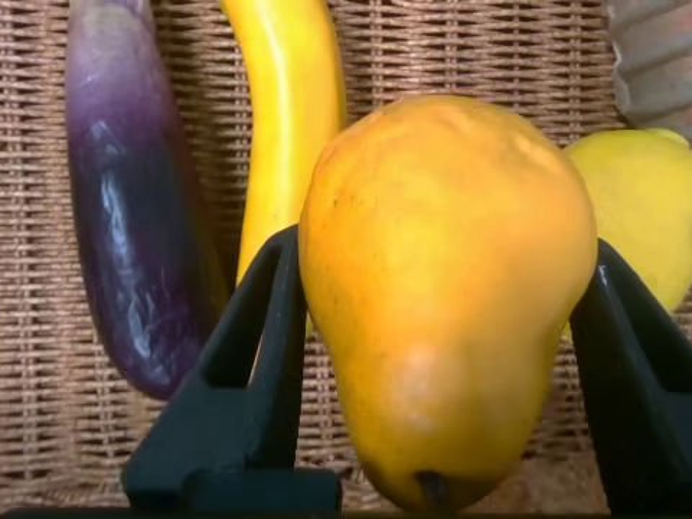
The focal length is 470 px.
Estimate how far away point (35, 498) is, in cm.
17.6
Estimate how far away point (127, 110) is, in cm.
14.0
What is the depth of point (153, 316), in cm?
14.1
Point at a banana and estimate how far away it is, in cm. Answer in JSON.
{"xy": [283, 28], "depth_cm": 14.3}
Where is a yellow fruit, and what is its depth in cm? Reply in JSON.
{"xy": [639, 165], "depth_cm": 14.1}
